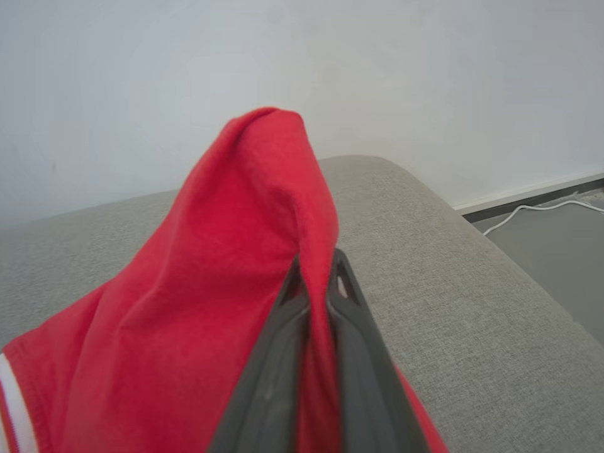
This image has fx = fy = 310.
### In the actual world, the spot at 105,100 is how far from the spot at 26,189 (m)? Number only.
0.186

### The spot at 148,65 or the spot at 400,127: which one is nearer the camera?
spot at 148,65

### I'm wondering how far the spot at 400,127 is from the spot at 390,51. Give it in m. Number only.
0.138

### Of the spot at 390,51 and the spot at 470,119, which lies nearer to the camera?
spot at 390,51

